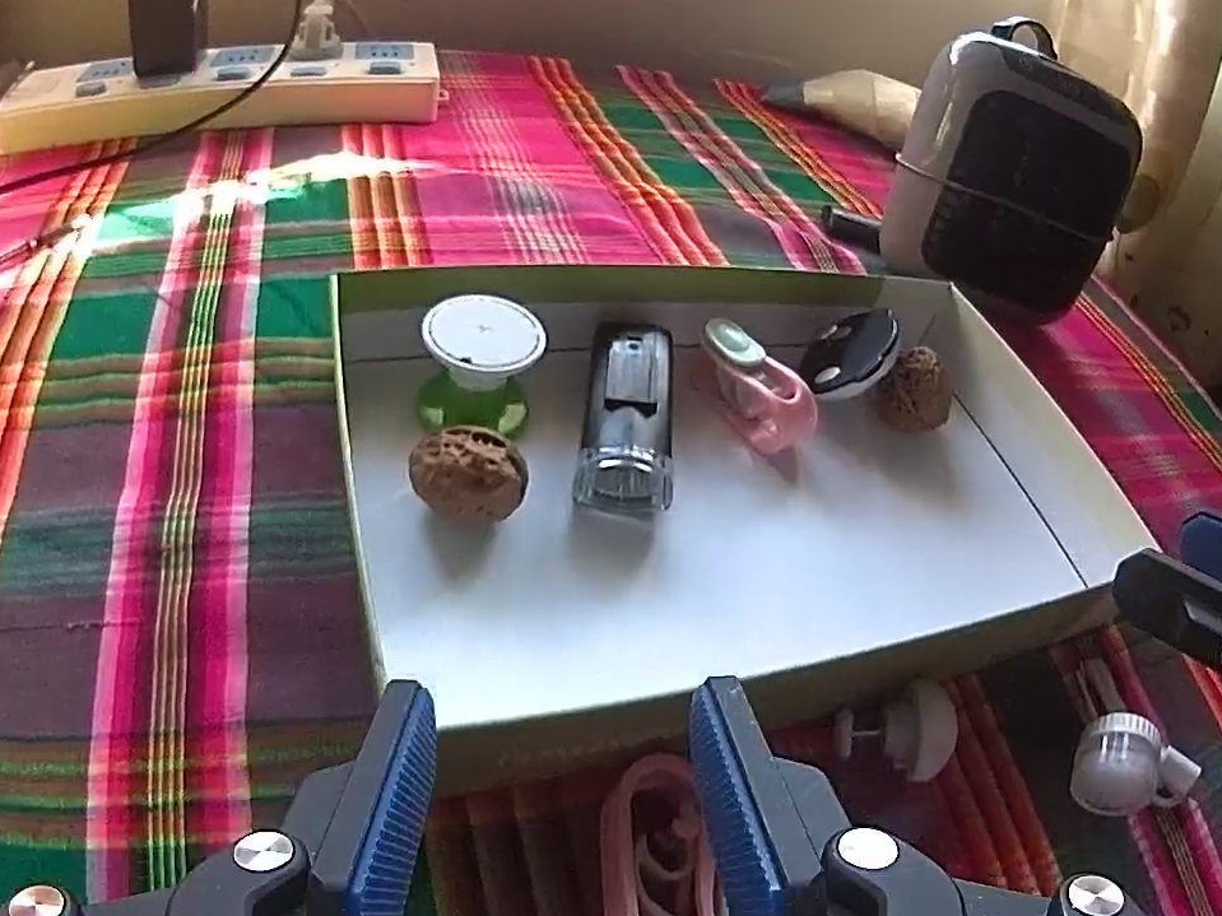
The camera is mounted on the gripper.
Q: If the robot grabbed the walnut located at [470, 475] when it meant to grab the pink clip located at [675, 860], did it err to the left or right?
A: Left.
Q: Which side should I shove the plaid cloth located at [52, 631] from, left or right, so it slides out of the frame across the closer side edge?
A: Right.
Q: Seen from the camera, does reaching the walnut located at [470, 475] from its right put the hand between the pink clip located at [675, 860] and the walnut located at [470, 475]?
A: Yes.
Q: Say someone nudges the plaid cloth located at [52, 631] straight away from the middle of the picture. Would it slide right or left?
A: Left.
